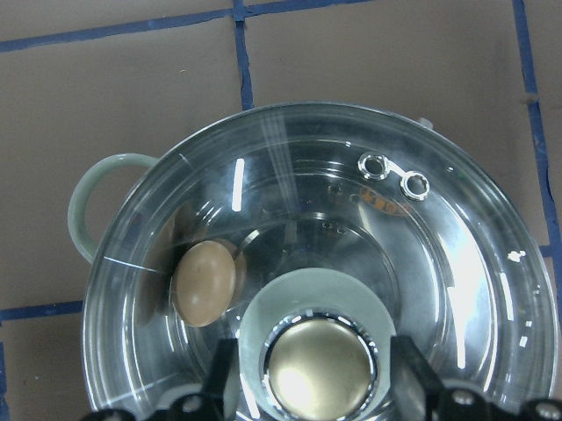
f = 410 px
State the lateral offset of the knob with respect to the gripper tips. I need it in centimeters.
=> 0.2 cm to the right
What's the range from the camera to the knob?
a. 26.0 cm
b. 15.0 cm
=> b
